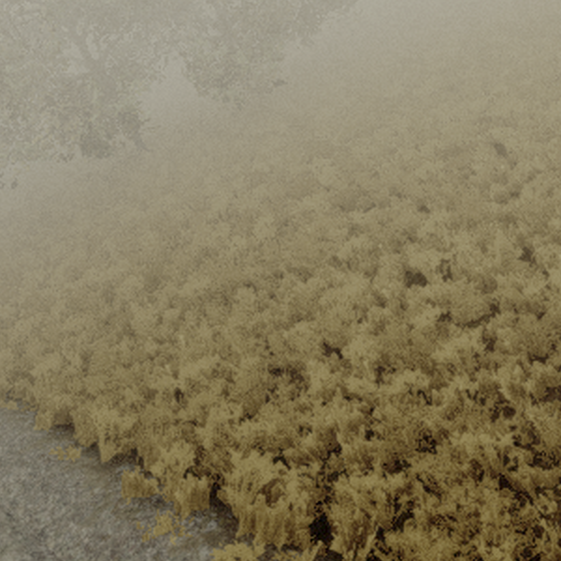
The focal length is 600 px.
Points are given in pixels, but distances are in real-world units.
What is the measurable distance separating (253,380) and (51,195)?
69.7ft

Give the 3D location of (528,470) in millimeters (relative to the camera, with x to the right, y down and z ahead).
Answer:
(2227, 1664, 5556)

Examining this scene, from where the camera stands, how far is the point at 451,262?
8855 millimetres

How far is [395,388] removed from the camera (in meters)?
6.95

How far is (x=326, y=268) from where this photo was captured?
10013 mm

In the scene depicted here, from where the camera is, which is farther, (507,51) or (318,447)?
(507,51)

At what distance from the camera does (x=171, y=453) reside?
706cm

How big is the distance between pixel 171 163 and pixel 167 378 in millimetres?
15555

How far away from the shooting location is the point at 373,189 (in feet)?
39.3

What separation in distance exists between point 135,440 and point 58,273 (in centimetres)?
784

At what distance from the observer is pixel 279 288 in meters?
10.2

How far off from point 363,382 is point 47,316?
8524mm

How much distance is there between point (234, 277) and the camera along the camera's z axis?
10739mm

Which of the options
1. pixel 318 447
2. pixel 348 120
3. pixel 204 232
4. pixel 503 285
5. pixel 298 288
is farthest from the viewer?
pixel 348 120

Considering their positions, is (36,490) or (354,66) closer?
(36,490)

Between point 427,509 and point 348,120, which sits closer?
point 427,509

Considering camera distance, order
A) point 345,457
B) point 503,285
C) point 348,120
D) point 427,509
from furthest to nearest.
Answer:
1. point 348,120
2. point 503,285
3. point 345,457
4. point 427,509

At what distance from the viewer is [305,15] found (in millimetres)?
24588

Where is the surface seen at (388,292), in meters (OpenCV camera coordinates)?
(1.60, 0.14, 8.86)

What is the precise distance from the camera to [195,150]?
2144 cm

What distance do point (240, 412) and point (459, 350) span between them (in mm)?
2794

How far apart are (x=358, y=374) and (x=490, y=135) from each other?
7.32 m

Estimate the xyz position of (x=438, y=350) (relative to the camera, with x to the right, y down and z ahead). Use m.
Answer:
(1.80, 0.76, 6.88)
